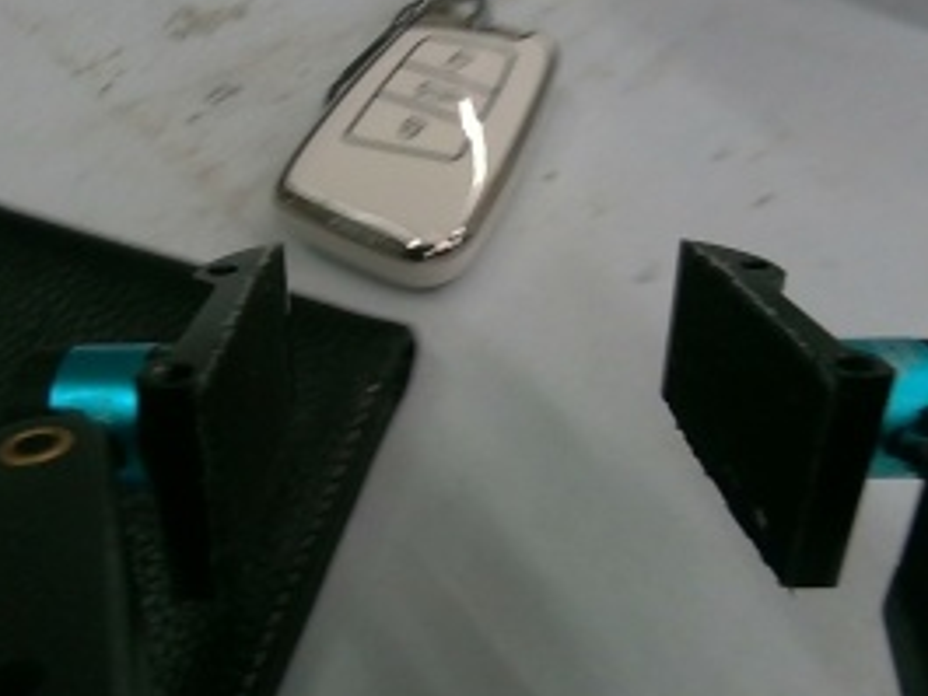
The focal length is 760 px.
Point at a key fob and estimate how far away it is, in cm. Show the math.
Pixel: (400, 162)
Edges: (339, 96), (505, 179)
Size in pixels = √((505 − 339)² + (179 − 96)²) = 186 px
True size ≈ 3.8 cm
Depth = focal length × true size ÷ size in pixels = 760 × 3.8 ÷ 186 = 15.5 cm
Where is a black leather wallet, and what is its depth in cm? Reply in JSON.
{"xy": [5, 288], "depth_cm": 14.6}
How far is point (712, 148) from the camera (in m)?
0.167
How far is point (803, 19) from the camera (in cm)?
18.7
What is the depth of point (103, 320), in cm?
14.0
